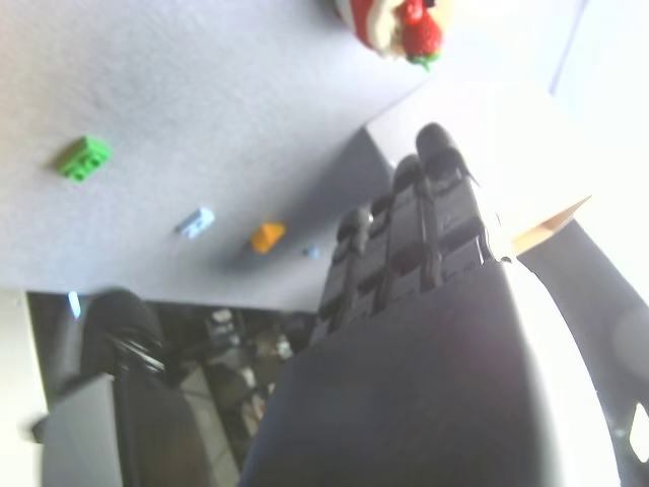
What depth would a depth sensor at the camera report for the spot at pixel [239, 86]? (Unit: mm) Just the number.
231
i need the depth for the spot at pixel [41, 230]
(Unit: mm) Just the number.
257
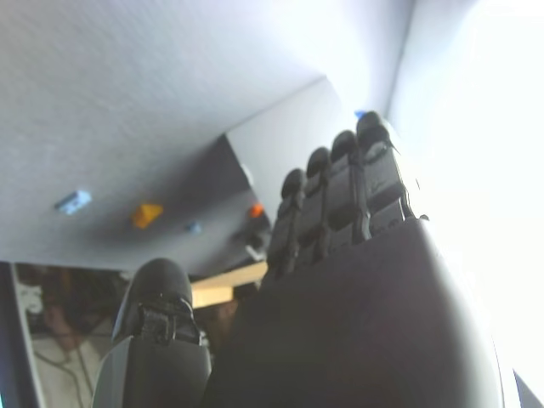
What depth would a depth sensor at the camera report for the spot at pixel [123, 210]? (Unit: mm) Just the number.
390
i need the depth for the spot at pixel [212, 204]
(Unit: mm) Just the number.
496
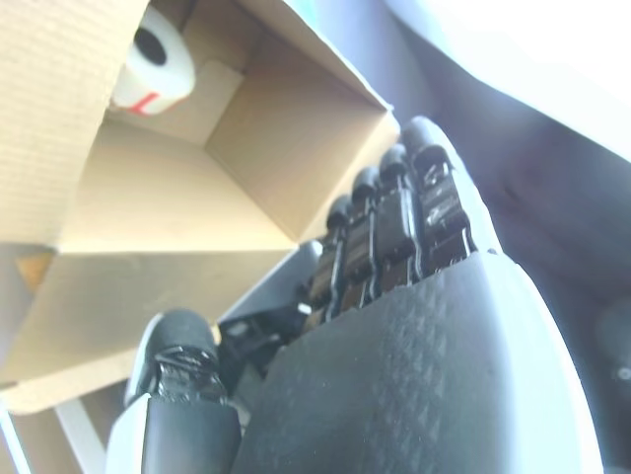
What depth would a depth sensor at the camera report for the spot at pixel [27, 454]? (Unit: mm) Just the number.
493
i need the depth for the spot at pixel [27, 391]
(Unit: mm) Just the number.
205
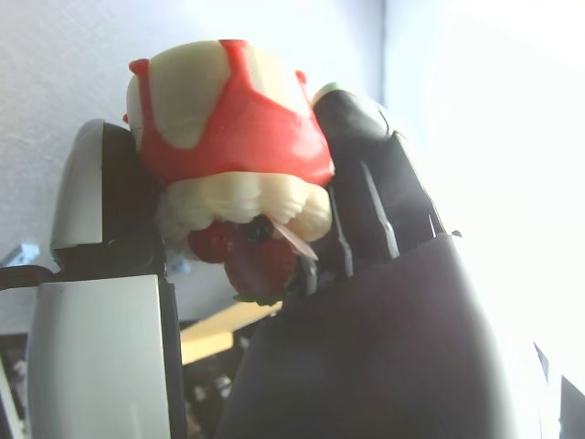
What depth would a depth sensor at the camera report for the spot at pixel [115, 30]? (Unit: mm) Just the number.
191
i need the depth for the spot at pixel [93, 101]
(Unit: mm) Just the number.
219
